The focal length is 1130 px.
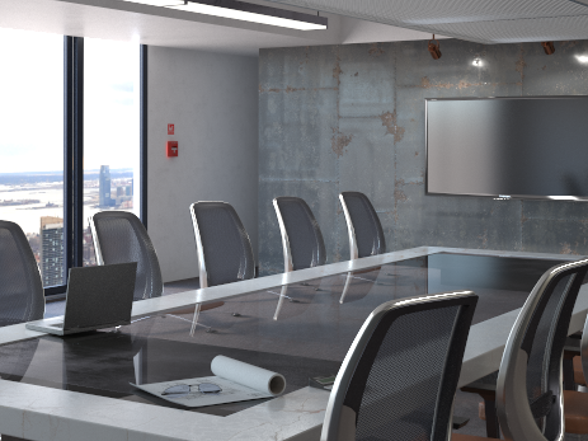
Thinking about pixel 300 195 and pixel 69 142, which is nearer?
pixel 69 142

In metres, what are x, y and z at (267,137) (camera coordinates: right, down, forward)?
(-0.29, -0.89, 12.13)

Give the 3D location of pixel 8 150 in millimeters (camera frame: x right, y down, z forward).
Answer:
(-2627, -636, 10178)

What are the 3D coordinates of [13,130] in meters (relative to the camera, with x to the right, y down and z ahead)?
(-2.59, -0.83, 10.22)

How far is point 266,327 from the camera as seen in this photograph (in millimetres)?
4891

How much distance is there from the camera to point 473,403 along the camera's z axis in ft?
22.5

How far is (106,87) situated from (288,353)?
745cm

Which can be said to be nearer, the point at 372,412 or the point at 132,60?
the point at 372,412

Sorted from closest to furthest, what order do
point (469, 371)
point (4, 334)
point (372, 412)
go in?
point (372, 412), point (469, 371), point (4, 334)

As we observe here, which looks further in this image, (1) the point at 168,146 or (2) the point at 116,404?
(1) the point at 168,146

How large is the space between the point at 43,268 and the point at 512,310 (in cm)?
624

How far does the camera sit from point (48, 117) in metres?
10.6

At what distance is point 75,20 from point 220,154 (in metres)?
4.13

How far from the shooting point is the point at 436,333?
3119mm

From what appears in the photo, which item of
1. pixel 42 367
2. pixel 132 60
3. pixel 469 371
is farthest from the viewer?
pixel 132 60

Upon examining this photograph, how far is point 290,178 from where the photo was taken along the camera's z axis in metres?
12.0

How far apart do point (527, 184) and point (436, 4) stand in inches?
179

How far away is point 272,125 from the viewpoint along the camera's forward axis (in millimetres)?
12088

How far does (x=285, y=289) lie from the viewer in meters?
6.13

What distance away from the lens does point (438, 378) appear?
3222 millimetres

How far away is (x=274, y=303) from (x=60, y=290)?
18.7ft

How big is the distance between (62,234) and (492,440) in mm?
7333

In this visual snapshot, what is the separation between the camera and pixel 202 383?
375cm
